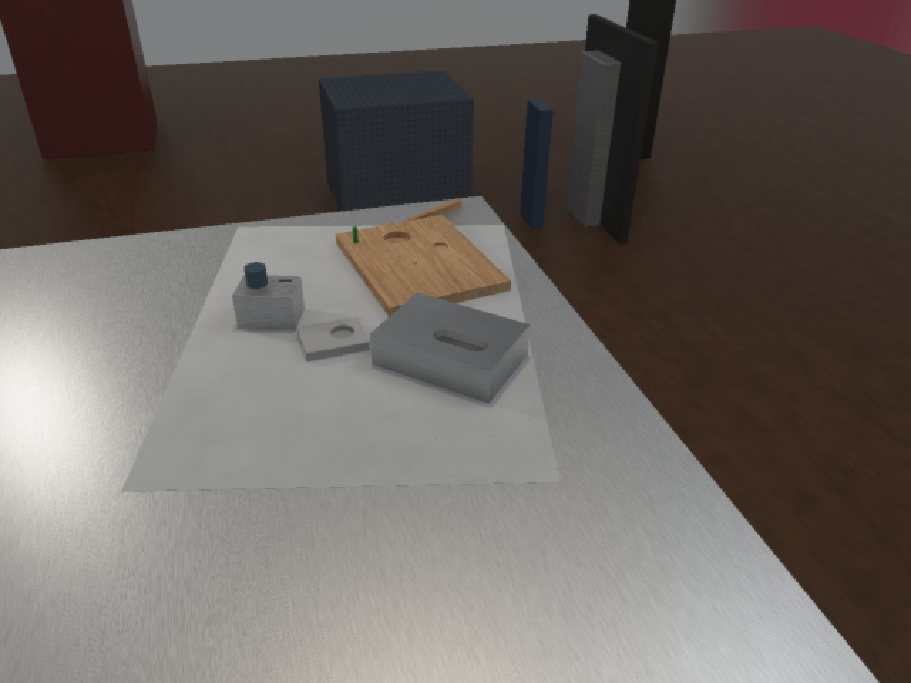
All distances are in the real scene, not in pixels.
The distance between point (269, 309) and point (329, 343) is 0.08m.
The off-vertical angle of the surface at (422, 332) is 90°.
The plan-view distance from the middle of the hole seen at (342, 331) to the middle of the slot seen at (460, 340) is 0.14m.
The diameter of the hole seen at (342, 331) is 0.03m.
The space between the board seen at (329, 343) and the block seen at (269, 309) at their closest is 0.01m.
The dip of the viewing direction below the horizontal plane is 34°.
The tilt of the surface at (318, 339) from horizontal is 0°.
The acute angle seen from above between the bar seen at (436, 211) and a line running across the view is 44°.
